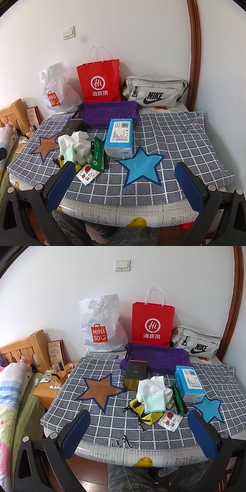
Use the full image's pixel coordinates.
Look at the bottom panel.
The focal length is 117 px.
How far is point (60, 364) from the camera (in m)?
0.676
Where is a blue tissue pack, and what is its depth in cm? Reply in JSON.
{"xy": [188, 383], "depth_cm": 40.9}
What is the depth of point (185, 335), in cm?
62.8
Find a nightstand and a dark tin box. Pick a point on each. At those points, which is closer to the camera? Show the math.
Nightstand: at (48, 386), depth ≈ 62.3 cm
Dark tin box: at (134, 374), depth ≈ 41.8 cm
Depths: 41.8 < 62.3
Closer to the camera: dark tin box
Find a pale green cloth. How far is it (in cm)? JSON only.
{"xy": [153, 403], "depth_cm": 33.7}
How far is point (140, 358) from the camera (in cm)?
60.5
